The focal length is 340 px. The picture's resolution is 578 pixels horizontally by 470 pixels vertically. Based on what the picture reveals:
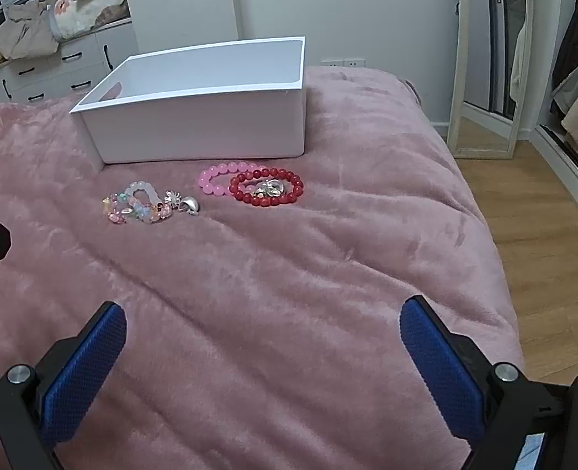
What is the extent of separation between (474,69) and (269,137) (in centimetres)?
188.7

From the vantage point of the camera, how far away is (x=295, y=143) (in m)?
0.376

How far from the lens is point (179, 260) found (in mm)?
298

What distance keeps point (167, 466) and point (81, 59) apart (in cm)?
178.4

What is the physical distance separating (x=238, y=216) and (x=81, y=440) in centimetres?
25.3

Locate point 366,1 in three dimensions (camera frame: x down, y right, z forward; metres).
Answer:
(-0.850, 0.307, 1.014)

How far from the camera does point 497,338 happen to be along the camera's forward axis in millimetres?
227

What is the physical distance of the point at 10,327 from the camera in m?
0.244

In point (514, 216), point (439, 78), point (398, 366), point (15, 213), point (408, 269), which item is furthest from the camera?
point (439, 78)

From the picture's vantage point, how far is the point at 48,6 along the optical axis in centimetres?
119.3

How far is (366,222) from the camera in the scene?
0.299 m

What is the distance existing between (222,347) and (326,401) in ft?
0.283

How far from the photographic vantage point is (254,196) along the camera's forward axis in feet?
1.149

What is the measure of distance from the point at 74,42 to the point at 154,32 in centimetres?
66.3

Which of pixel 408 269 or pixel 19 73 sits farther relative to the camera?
pixel 19 73

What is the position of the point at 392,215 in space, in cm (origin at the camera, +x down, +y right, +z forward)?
(-1.7, 9.4, 29.9)

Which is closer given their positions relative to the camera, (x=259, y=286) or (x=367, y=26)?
(x=259, y=286)

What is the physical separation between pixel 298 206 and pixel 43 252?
295mm

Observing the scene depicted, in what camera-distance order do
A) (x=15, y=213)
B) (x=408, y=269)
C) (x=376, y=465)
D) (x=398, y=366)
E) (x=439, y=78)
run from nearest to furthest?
(x=376, y=465) → (x=398, y=366) → (x=408, y=269) → (x=15, y=213) → (x=439, y=78)

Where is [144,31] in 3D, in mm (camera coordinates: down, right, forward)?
(-717, -509, 966)

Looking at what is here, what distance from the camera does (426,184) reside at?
321 millimetres

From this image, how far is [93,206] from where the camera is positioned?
0.360m
